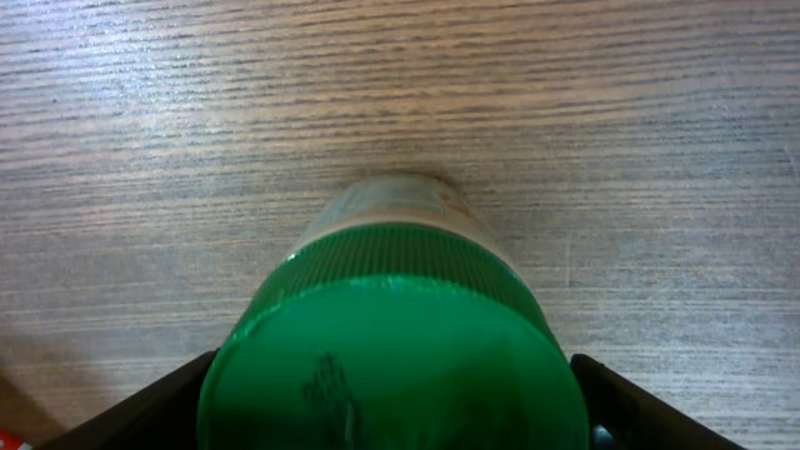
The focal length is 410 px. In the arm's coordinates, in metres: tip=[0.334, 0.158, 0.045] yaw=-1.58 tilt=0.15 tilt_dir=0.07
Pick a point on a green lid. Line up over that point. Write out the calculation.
Green lid: at (389, 350)
Going straight down, the gripper lands at: (398, 276)
Error right in the picture ≈ 0.000 m
Error up in the picture ≈ 0.024 m (measured in the arm's xy plane; from this camera angle, the point appears below the landing spot)
Picture right, in the arm's axes = (cos(yaw), sin(yaw)) = (cos(-1.58), sin(-1.58)) = (-0.009, -1.000)
Picture up, in the arm's axes = (-sin(yaw), cos(yaw)) = (1.000, -0.009)
Move = error right × picture right + error up × picture up = 0.000 × (-0.009, -1.000) + 0.024 × (1.000, -0.009) = (0.024, 0.000) m
Target = tip + move = (0.334, 0.158) + (0.024, 0.000) = (0.358, 0.158) m
Length of the move = √(0.024² + 0.000²) = 0.024 m
Lined up to begin with (within 0.02 m)? 0.024 ≥ 0.02, so no
